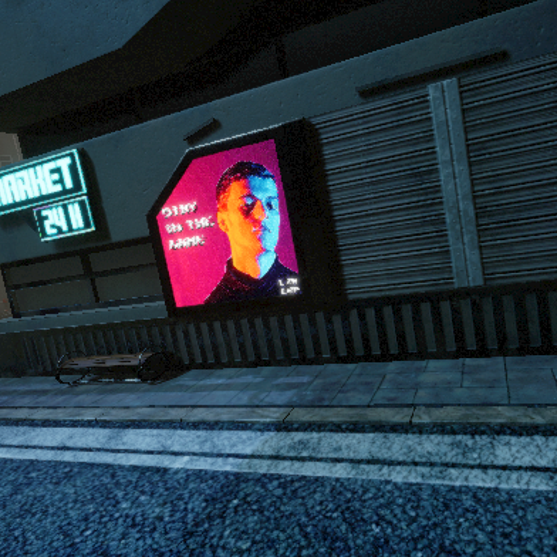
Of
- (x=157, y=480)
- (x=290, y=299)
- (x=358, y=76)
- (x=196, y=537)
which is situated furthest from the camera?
(x=290, y=299)

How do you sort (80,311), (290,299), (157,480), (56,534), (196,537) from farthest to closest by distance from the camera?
1. (80,311)
2. (290,299)
3. (157,480)
4. (56,534)
5. (196,537)

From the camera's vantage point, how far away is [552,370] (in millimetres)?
4268

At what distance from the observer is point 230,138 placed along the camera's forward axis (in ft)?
18.6

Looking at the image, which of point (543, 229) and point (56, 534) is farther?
point (543, 229)

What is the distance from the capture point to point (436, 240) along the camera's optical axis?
4.90 metres

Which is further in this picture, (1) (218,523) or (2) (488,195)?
(2) (488,195)

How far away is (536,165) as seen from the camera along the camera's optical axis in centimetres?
435

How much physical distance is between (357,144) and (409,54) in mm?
1052

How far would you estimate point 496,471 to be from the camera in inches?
120

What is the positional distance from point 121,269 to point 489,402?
5.64 m

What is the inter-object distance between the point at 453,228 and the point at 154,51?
4.88 m

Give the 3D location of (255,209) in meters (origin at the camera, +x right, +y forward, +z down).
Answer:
(-0.28, 5.83, -0.88)

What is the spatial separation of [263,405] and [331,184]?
8.59ft

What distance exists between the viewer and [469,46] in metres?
4.45

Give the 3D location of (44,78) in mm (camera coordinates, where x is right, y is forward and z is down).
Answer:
(-3382, 6879, -2916)

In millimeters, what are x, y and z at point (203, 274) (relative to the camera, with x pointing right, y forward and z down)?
(-1009, 6358, -54)

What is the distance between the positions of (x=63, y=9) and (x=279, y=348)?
5.53 meters

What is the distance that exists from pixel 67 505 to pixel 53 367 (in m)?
4.62

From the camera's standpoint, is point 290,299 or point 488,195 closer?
point 488,195

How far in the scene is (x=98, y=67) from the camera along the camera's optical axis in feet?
22.2

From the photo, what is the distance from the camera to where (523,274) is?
459cm

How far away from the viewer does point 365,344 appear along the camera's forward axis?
5492 mm
